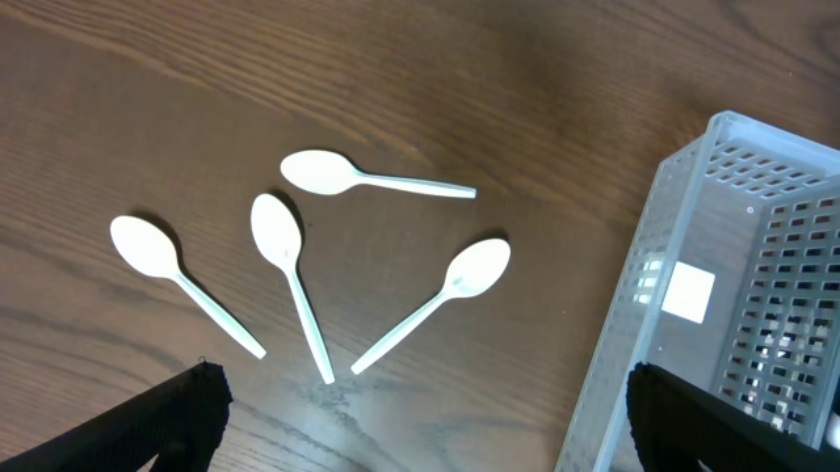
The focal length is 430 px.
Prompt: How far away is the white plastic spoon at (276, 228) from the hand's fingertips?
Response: 298mm

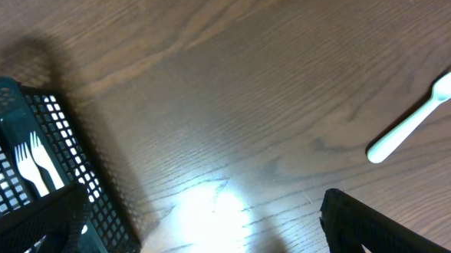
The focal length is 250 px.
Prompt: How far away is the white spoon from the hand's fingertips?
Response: 319mm

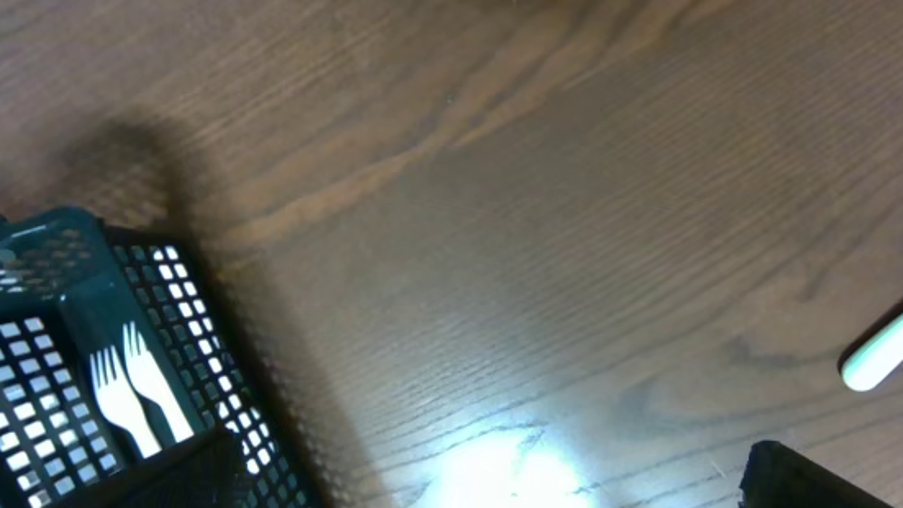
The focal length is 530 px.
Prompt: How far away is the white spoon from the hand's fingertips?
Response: 322mm

